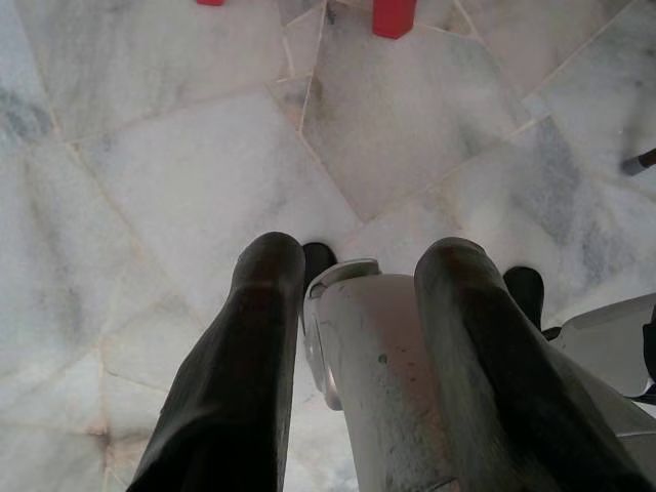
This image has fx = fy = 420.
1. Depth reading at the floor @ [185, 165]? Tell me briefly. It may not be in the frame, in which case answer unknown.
24.9 in or so.
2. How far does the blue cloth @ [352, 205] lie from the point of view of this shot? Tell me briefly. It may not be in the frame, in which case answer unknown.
unknown
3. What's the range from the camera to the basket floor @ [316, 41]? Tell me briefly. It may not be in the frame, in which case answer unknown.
unknown
